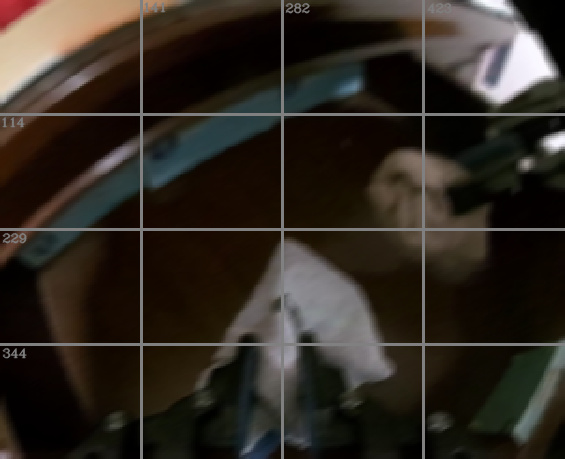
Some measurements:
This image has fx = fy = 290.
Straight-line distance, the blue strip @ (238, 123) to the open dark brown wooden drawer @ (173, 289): 157 millimetres.
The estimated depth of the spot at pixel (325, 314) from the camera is 118 millimetres.
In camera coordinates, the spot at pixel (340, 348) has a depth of 115 millimetres.
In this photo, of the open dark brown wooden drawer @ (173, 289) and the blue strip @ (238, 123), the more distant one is the blue strip.
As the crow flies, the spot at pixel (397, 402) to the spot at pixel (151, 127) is 203 millimetres.
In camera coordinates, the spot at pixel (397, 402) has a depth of 141 millimetres.
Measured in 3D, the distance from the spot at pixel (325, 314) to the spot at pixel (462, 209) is 80 millimetres.
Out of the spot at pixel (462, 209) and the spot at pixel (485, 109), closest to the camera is the spot at pixel (462, 209).
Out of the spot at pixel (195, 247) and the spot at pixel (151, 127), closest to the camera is the spot at pixel (151, 127).
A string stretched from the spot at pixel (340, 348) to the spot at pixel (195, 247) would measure 131 millimetres.
